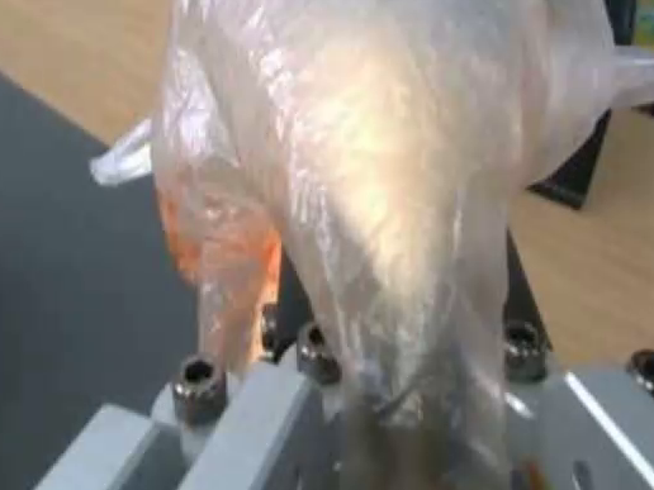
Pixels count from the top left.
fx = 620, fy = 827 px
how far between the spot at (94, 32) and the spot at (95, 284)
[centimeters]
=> approximately 23.0 cm
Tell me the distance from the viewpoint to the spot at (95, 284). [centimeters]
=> approximately 34.6 cm
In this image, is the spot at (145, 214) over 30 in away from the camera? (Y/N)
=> N
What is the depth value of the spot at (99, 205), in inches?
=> approximately 15.1 in
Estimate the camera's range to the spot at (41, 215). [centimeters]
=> approximately 37.4 cm
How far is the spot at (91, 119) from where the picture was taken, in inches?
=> approximately 17.2 in
